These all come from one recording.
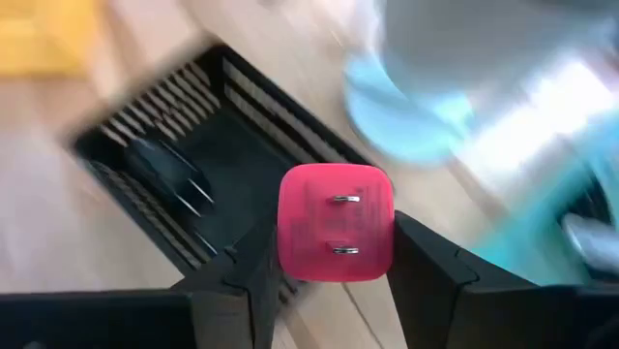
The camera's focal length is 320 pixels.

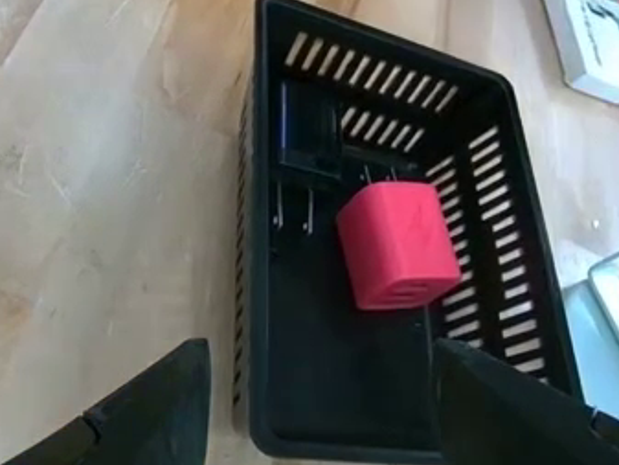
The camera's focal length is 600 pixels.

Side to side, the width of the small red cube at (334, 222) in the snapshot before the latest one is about 0.033 metres.
